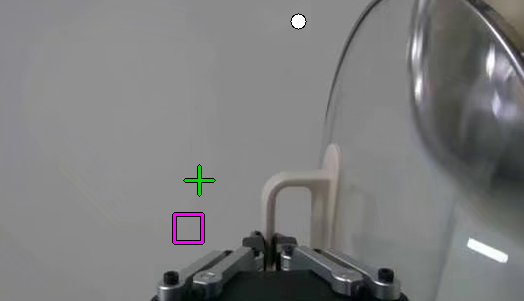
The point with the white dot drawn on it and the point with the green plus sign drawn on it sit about 30 centimeters from each other.
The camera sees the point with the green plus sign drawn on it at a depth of 54 centimeters.
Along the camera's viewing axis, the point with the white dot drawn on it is 50 centimeters out.
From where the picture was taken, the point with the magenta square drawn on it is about 56 centimeters away.
